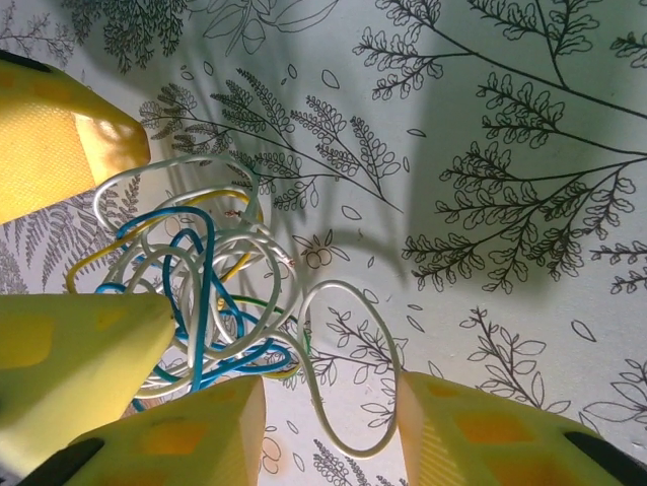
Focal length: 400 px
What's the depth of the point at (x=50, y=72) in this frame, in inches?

4.9

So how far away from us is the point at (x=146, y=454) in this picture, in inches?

2.4

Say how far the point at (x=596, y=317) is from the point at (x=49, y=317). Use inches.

4.3

